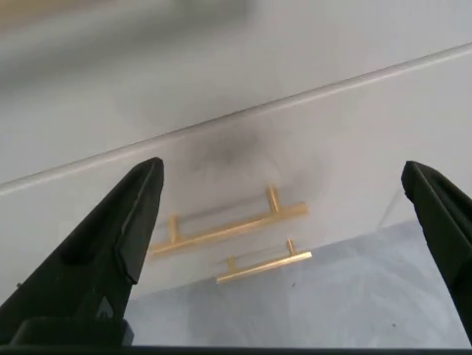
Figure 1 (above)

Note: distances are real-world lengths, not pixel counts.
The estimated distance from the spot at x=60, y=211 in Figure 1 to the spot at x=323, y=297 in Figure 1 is 57.2 cm.
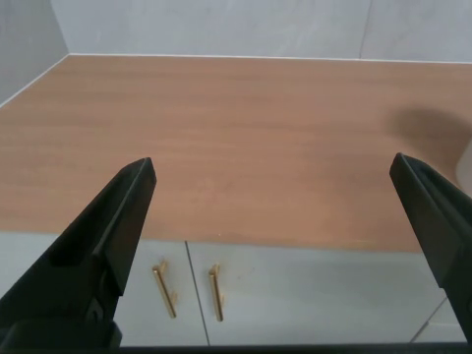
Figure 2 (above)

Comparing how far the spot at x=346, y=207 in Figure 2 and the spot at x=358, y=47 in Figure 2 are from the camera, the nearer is the spot at x=346, y=207 in Figure 2.
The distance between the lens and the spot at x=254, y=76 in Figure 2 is 75.7 cm.
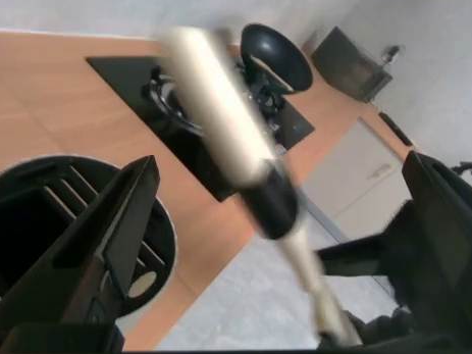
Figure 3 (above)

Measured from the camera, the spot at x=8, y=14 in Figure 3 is 61.3 cm away.
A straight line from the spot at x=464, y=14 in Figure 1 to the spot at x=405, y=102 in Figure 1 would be 6.7 cm long.
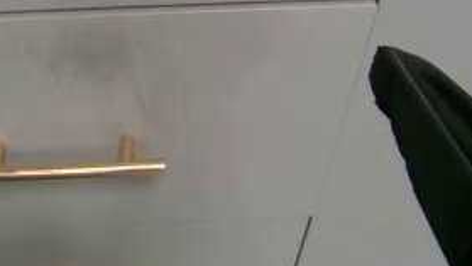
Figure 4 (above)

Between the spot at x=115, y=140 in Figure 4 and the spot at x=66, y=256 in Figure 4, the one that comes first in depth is the spot at x=115, y=140 in Figure 4.
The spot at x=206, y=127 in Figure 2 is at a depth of 58.4 cm.
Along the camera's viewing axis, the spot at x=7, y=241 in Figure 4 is 45.0 cm out.
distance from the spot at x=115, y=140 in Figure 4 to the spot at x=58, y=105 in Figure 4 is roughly 5.0 cm
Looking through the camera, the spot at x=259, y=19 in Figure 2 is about 78.8 cm away.
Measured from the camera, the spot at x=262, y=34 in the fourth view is 32.0 cm away.
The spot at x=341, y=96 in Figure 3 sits 159.0 cm from the camera.
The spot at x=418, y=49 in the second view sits 78.8 cm from the camera.
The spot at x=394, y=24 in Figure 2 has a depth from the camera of 75.9 cm.
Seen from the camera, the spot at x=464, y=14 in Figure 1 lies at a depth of 16.5 cm.
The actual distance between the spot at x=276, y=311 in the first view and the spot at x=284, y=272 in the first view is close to 8.5 cm.
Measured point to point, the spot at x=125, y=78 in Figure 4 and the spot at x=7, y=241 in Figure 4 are 21.6 cm apart.
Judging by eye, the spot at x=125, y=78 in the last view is 32.8 cm from the camera.
